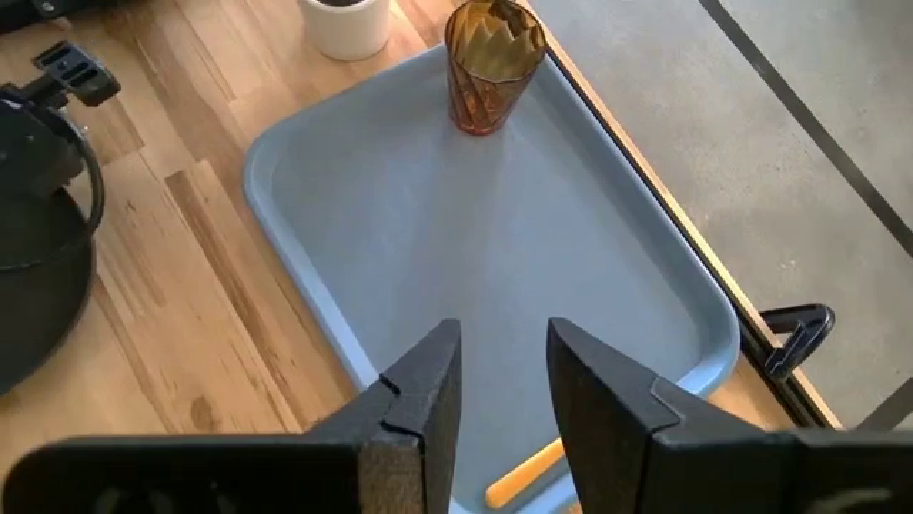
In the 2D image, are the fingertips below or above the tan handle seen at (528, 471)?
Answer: The fingertips appear above the tan handle seen at (528, 471) in the 2D image.
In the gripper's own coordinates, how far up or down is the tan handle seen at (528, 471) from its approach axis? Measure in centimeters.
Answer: It's 27.4 centimeters down in the gripper's frame.
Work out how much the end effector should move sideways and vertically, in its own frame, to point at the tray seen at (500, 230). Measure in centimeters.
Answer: The gripper should go 2.4 centimeters to the right and 8.6 centimeters down.
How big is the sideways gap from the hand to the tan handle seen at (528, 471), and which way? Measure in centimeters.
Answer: Around 4.6 centimeters to the right.
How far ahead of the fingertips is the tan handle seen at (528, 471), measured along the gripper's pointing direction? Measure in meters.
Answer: Around 0.230 meters to go.
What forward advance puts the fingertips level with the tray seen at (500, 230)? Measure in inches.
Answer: About 14.4 inches along the axis.
